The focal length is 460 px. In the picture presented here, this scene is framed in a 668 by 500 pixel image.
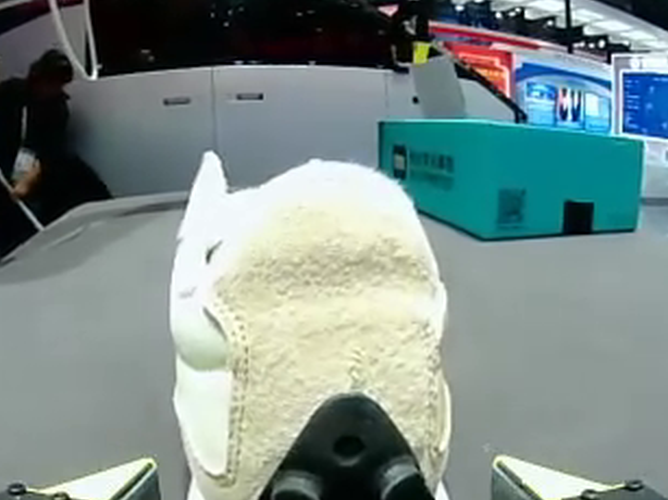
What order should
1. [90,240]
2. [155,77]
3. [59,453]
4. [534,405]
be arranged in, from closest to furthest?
1. [59,453]
2. [534,405]
3. [90,240]
4. [155,77]

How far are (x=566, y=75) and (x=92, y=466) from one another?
23.380 feet

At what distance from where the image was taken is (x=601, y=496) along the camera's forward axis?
0.222 ft

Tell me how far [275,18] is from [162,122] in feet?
2.96

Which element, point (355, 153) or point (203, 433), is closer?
point (203, 433)

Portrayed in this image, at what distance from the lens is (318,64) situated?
2653 mm

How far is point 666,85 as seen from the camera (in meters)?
5.09

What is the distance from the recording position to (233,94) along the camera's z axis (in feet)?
8.24

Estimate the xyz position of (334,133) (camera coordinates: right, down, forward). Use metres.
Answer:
(0.001, -0.708, 2.742)

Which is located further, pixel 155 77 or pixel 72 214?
pixel 155 77

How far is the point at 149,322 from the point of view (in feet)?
1.05

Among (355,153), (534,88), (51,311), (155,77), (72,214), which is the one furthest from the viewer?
(534,88)

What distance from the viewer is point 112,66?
2.32m

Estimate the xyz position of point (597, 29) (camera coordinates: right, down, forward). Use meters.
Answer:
(4.120, -3.618, 5.854)

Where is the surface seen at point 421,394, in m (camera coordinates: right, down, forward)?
(0.017, 0.028, 0.085)

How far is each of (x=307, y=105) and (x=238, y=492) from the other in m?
2.73

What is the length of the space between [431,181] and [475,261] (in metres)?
0.22

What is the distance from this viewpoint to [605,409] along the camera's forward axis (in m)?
0.20

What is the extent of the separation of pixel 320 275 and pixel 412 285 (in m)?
0.02

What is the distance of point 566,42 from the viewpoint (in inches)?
230.55

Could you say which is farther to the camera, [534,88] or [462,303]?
[534,88]

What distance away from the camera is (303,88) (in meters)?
2.62

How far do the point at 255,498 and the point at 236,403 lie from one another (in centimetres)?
2.2
